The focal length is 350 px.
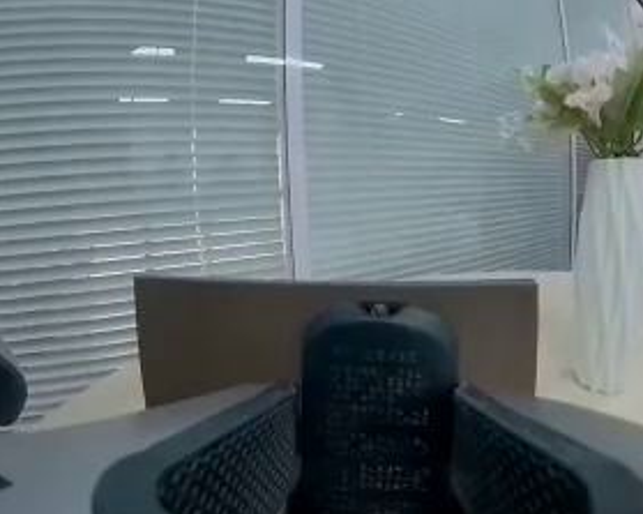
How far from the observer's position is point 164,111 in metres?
0.523

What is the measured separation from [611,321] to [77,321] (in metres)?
0.689

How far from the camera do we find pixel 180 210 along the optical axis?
22.03 inches

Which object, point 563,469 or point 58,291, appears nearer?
point 563,469

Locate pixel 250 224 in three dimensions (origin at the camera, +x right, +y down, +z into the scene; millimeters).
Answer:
(-126, -55, 612)

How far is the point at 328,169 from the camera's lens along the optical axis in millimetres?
655

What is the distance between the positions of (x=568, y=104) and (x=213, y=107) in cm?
52.4

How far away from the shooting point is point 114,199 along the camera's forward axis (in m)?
0.514

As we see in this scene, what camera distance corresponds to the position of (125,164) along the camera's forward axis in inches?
20.16

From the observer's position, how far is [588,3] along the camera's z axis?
1.085m

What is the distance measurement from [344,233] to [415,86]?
38.2 cm

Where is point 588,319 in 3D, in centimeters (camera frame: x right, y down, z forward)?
(22.7, 6.0, 24.9)

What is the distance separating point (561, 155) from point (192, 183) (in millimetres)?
1207

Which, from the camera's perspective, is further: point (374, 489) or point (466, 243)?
point (466, 243)

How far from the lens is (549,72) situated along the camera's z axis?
229 mm

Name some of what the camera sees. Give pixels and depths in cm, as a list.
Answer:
- remote control (379, 455): 9.9 cm

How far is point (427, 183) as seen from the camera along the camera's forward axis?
77.1 centimetres

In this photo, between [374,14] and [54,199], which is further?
[374,14]
